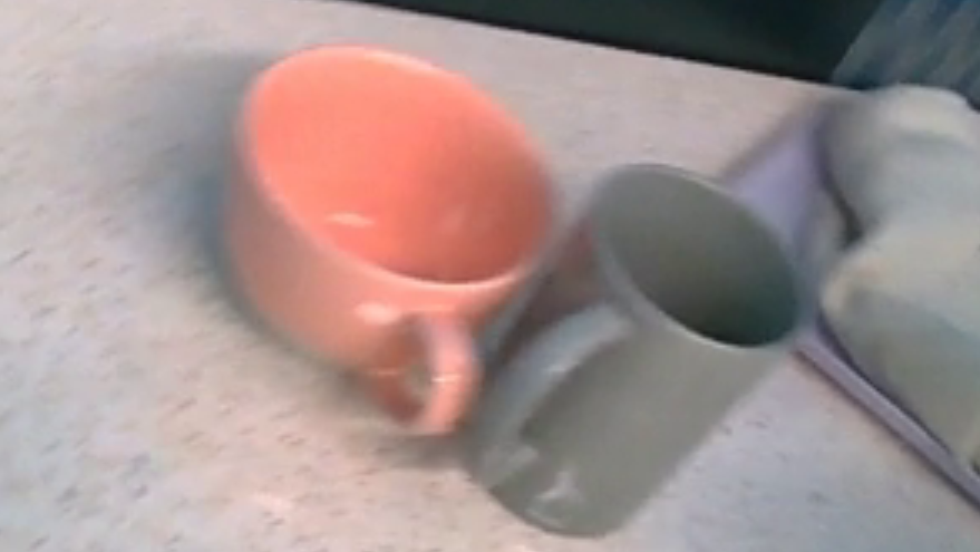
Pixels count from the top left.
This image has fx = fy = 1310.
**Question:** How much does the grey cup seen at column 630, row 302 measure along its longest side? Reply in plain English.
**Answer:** Approximately 0.131 m.

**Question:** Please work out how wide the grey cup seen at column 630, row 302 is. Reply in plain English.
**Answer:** Roughly 0.076 m.

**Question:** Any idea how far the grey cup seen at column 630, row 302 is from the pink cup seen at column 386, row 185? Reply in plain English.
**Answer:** Estimated: 0.141 m.

